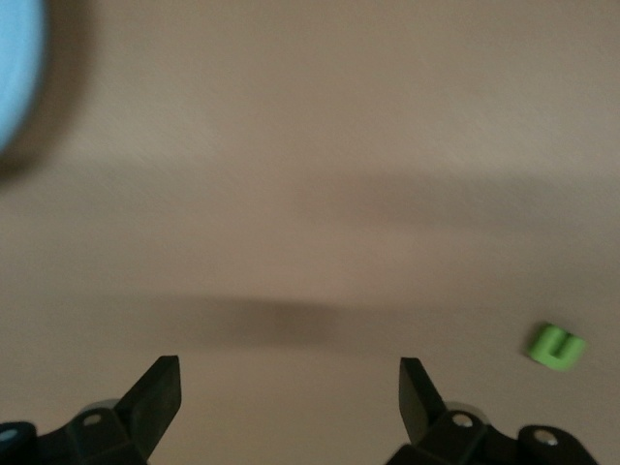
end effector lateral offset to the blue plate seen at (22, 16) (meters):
left by 0.13
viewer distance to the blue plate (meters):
0.18
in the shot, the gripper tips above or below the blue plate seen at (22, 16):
below
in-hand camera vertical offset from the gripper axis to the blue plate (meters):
up by 0.16
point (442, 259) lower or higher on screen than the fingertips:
higher
